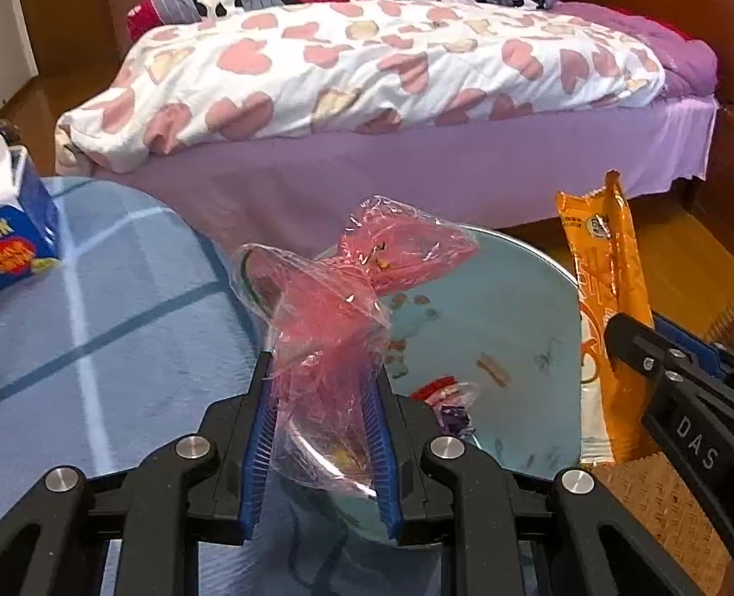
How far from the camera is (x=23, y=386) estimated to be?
205mm

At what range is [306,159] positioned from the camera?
747 mm

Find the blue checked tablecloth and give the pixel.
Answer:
(105, 346)

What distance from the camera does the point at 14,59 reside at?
2289 millimetres

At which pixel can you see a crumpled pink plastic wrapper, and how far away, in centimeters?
[354, 289], 12.8 centimeters

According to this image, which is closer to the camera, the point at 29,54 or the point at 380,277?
the point at 380,277

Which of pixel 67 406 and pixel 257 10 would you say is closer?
pixel 67 406

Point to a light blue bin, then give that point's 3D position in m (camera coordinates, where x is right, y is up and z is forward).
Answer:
[516,318], at (0.124, -0.018, 0.346)

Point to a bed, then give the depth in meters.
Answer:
(389,92), 0.713 meters

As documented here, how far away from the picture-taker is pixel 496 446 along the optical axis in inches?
15.15

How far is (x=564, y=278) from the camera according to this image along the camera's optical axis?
0.291 meters

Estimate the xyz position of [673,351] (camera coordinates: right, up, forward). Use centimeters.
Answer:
(11.7, -2.3, 13.5)

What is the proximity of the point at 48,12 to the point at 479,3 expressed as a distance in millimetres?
3444

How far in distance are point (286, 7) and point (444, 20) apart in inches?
19.96

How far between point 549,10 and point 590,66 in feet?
3.138

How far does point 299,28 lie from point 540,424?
89.1 centimetres

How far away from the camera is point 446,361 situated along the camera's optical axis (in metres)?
0.418

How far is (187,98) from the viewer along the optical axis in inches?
25.33

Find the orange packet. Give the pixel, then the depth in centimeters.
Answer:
(605,304), 18.5 centimeters

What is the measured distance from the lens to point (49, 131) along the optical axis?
75.75 inches

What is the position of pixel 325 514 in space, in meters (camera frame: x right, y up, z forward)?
(-0.025, -0.150, 0.275)

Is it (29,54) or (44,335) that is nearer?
(44,335)
